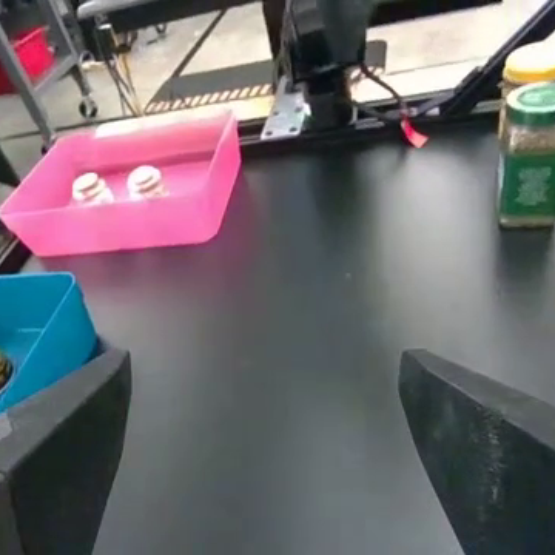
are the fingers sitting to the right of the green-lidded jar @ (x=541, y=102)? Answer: no
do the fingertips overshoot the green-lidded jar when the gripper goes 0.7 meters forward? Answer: yes
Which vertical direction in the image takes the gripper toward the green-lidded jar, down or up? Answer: up
